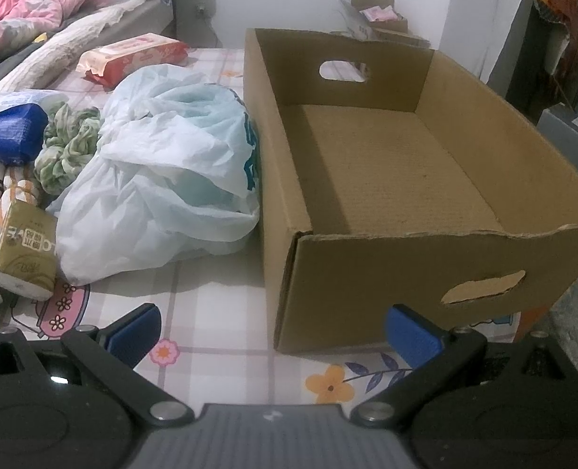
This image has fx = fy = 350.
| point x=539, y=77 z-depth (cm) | 157 |
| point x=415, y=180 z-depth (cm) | 39 |
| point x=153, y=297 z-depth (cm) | 25 |
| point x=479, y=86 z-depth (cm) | 36 |
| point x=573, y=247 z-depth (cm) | 20 |
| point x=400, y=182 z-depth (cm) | 39 |
